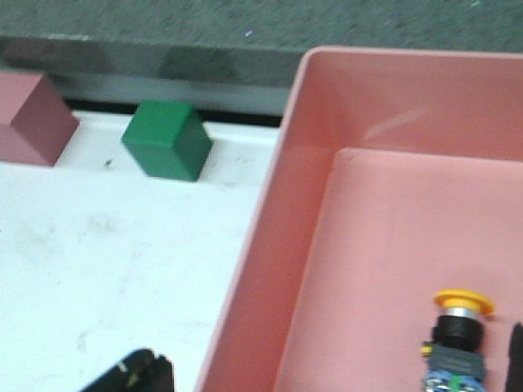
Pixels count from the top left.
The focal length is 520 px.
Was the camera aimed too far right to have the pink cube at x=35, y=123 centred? Yes
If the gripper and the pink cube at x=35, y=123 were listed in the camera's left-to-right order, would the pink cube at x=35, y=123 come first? Yes
